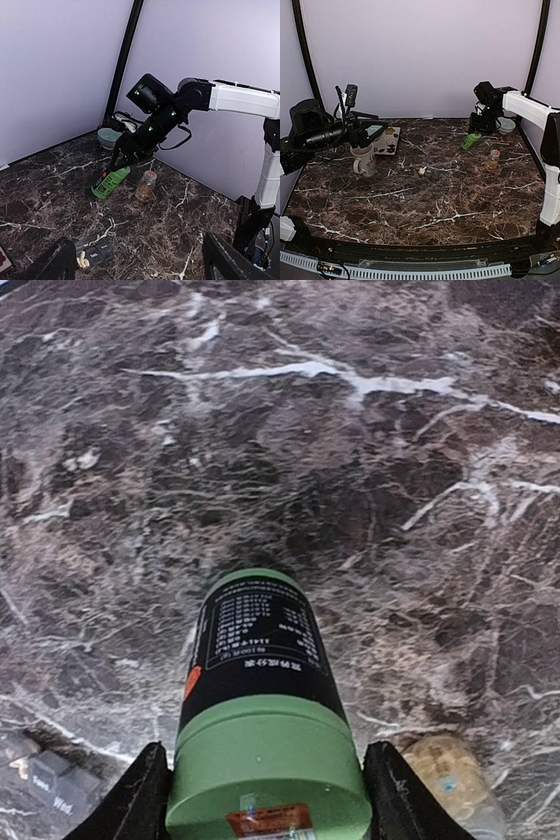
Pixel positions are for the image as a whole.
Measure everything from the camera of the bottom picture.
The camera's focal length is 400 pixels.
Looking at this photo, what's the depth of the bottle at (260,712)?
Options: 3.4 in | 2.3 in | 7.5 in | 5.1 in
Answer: 3.4 in
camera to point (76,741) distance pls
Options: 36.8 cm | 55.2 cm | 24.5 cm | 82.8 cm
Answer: 24.5 cm
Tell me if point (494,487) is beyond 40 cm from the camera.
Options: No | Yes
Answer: No
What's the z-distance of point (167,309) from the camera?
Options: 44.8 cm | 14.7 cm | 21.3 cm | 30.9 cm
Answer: 21.3 cm
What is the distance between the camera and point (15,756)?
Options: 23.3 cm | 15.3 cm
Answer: 23.3 cm
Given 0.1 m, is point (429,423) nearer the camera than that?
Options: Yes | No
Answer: No
